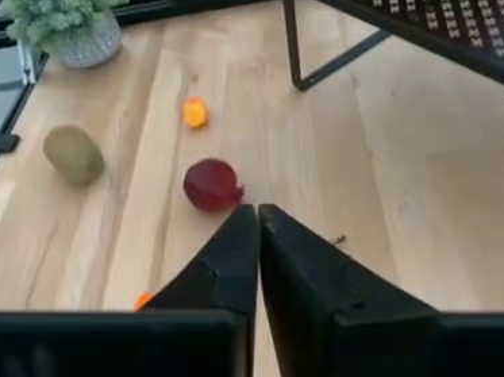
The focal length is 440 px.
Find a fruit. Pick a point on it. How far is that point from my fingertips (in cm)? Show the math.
Where the fingertips would meet: pixel (252, 222), depth ≈ 10.9 cm
Fruit: pixel (72, 152), depth ≈ 44.0 cm
Ahead = object depth - fingertip depth = 44.0 - 10.9 = 33.1 cm
Right of the fingertips ≈ -15.0 cm
Down from the fingertips ≈ -1.4 cm
Distance = √(ahead² + right² + down²) = √(33.1² + (-15.0)² + (-1.4)²) = 36.4 cm
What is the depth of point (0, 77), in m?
2.381
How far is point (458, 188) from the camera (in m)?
0.359
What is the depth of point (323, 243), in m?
0.081
